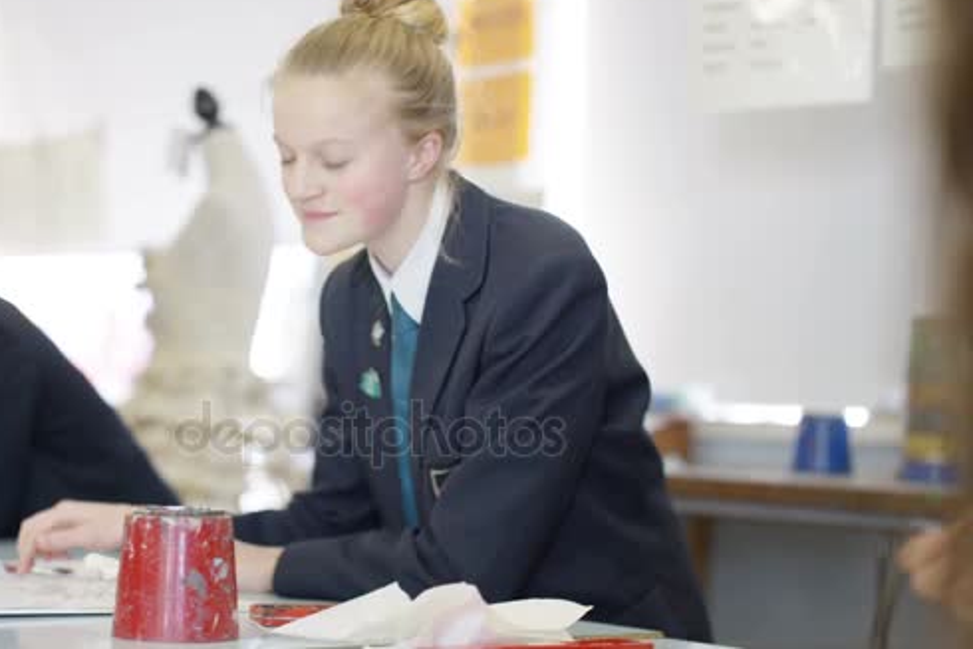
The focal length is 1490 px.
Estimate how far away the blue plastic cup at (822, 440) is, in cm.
299.2
